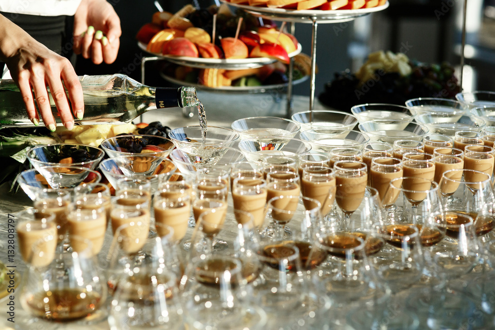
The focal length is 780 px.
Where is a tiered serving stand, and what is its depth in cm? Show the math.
Position in the image: (218, 66)
Opposite edges: (142, 66), (307, 77)
Span in pixels = √((307 - 142)² + (77 - 66)²) = 165 px
Actual span ≈ 28.9 cm
Distance from the camera = focal length · actual span / span in pixels = 780 · 28.9 / 165 = 136.6 cm
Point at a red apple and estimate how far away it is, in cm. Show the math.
Position in the image: (271, 52)
Opposite edges: (253, 49), (288, 55)
Span in pixels = √((288 - 253)² + (55 - 49)²) = 36 px
Actual span ≈ 6.4 cm
Distance from the camera = focal length · actual span / span in pixels = 780 · 6.4 / 36 = 138.7 cm
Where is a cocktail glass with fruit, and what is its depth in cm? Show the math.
Position in the image: (65, 155)
Opposite edges: (25, 155), (104, 155)
Span in pixels = 104 - 25 = 79 px
Actual span ≈ 10.6 cm
Distance from the camera = focal length · actual span / span in pixels = 780 · 10.6 / 79 = 104.7 cm
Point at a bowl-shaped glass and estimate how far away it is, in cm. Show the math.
Position in the image: (55, 178)
Opposite edges: (18, 182), (100, 174)
Span in pixels = √((100 - 18)² + (182 - 174)²) = 82 px
Actual span ≈ 10.6 cm
Distance from the camera = focal length · actual span / span in pixels = 780 · 10.6 / 82 = 100.8 cm
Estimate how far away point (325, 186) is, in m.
0.990
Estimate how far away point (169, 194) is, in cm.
93.1
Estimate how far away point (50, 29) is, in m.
1.463
